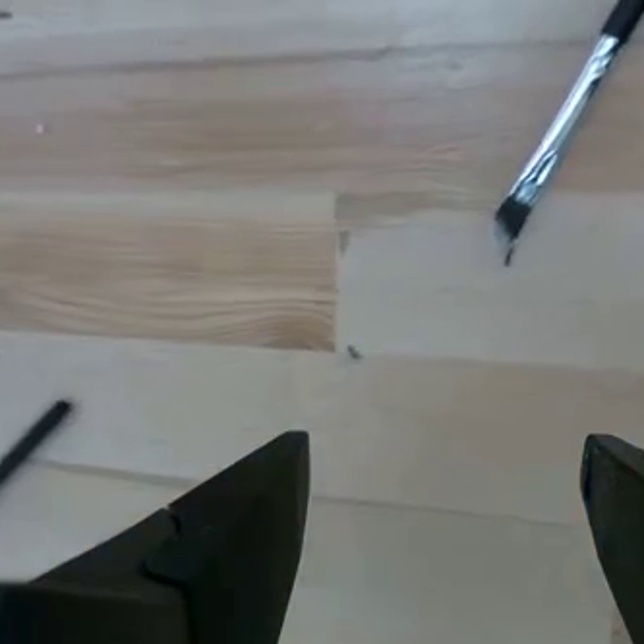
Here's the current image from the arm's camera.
hand lined up w/ the dark-handled paintbrush at x=515, y=209 to within 18 millimeters?
A) Yes
B) No
B

Are the gripper fingertips closer than 40 millimeters to the silver ferrule?
A) Yes
B) No
B

Question for the scene: gripper goes 30 millimeters ahead in its facing direction — is the dark-handled paintbrush at x=515, y=209 still beyond it?
A) Yes
B) No
A

